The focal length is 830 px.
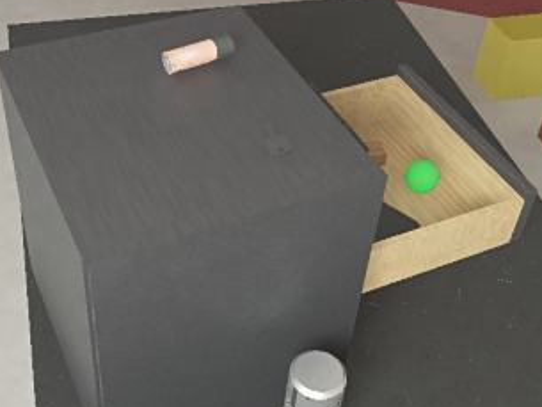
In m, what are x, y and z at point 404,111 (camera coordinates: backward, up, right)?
(-1.045, 0.116, 0.167)

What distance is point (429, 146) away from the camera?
1.017 metres

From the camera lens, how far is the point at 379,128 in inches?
42.09

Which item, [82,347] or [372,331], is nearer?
[82,347]

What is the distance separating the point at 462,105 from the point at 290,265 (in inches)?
26.86

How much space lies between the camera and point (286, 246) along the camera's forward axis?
71.2 cm

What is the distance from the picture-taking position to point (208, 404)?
2.704 ft

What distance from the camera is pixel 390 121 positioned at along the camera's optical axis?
1082 millimetres

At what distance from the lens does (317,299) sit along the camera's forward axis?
0.789 meters

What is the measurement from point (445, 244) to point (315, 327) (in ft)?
0.562

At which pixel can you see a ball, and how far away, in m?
[422,176], 0.957 m

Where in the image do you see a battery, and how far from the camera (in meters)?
(198, 54), 0.796 meters

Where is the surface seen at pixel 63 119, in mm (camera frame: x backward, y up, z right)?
(-735, 75, -186)

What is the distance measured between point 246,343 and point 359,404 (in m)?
0.190

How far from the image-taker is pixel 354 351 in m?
0.956

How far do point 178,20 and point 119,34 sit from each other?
67 millimetres

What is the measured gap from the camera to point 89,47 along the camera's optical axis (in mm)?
821
